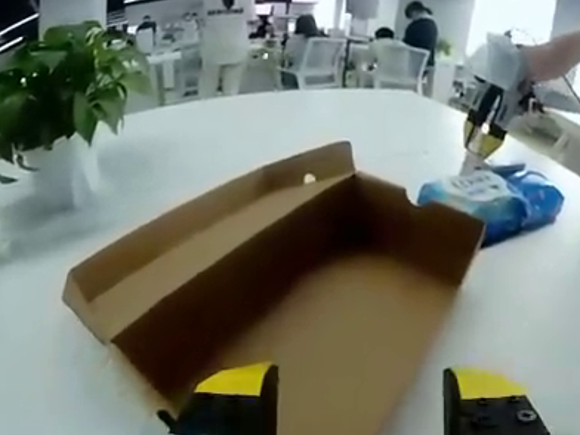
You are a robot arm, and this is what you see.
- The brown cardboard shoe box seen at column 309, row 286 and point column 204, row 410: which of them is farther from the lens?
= brown cardboard shoe box seen at column 309, row 286
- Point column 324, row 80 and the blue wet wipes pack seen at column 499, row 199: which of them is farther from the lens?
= point column 324, row 80
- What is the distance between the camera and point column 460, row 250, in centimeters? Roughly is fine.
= 28
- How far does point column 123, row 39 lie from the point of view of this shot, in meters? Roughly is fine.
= 0.44
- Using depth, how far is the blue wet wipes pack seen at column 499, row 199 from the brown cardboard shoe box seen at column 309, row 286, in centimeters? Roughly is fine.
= 27
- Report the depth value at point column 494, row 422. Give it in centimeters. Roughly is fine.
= 6
